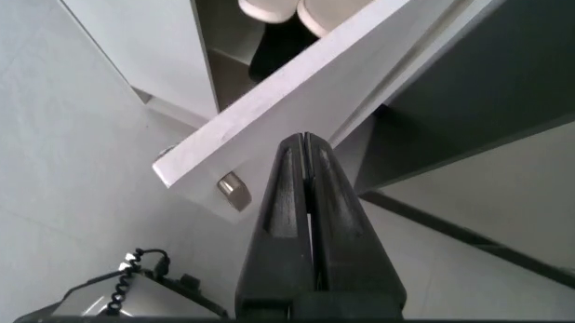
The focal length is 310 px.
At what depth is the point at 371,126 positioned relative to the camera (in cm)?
105.6

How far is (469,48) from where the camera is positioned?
59.2 cm

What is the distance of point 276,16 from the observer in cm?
36.1

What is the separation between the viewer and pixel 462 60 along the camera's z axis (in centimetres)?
60.3

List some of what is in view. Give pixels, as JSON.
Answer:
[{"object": "handle", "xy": [232, 188]}]

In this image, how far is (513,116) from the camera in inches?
16.56

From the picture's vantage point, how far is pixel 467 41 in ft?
1.995

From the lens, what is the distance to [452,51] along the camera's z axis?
65.5 cm

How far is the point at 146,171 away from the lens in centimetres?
95.8
